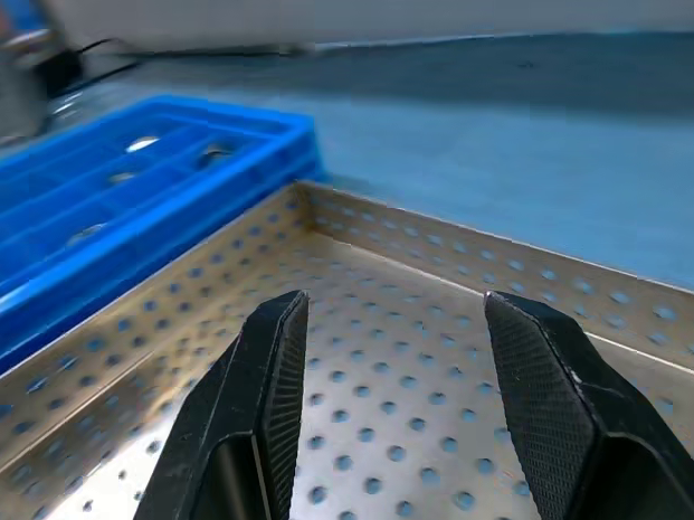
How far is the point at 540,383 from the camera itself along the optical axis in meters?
0.074

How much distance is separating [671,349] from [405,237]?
0.133 m

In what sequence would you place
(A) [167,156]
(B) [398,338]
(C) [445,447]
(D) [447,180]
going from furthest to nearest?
(A) [167,156] > (D) [447,180] > (B) [398,338] > (C) [445,447]

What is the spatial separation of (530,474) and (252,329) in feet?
0.184

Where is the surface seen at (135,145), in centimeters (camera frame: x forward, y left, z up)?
(39.6, 19.3, 10.4)

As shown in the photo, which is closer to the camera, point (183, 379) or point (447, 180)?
point (183, 379)

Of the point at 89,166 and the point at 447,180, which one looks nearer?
the point at 447,180

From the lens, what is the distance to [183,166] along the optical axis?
348mm

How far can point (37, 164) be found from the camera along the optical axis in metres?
0.365

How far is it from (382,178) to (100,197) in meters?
0.207

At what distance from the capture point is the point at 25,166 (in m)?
0.360

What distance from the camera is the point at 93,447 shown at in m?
0.199

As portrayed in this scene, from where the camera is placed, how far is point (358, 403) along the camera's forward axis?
0.626ft

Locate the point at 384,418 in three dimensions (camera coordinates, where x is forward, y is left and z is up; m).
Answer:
(0.183, -0.016, -0.067)

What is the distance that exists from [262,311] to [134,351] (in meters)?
0.173

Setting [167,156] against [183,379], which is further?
[167,156]

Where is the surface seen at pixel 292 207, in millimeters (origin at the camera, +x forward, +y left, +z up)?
(284, 35, 34)

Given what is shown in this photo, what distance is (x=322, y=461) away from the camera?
0.569 ft

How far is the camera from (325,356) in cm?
21.5

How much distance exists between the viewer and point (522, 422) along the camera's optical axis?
0.081 m

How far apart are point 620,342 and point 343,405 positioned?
0.406 ft

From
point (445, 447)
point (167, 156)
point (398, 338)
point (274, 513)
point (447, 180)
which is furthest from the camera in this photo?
point (167, 156)

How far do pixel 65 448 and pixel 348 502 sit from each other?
0.138 m
